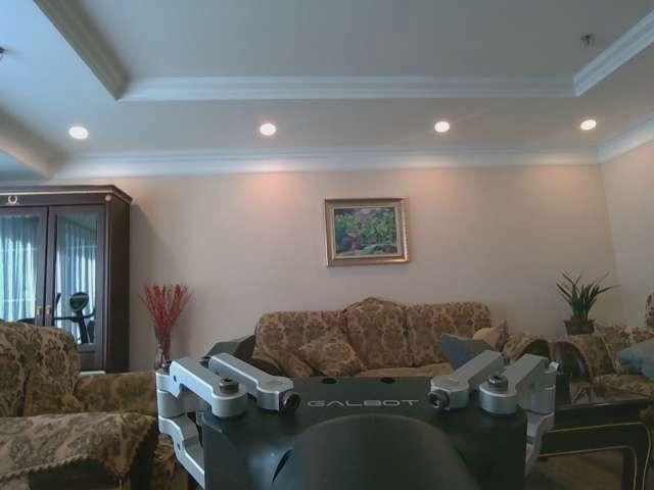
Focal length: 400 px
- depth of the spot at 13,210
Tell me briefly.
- Depth: 3.18 m.
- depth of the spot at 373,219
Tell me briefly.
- Depth: 3.88 m.
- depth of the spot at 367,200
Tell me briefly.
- Depth: 3.89 m.
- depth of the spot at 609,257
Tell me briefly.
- Depth: 4.07 m.
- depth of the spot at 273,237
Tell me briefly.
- Depth: 3.77 m.
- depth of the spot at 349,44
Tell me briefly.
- Depth: 2.56 m.
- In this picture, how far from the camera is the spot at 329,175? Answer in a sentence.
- The camera is 3.92 m from the spot at 329,175.
